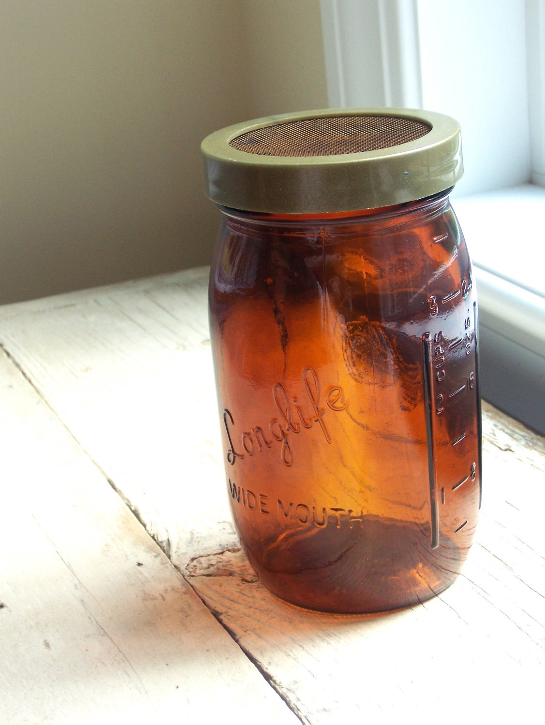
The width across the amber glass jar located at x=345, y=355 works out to 9.5 cm.
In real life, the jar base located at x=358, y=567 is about 8.1 cm long.
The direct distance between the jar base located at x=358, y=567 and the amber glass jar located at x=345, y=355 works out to 8.6 cm.
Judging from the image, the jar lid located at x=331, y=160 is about 8.8 cm long.
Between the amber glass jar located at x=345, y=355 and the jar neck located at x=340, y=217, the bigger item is the amber glass jar.
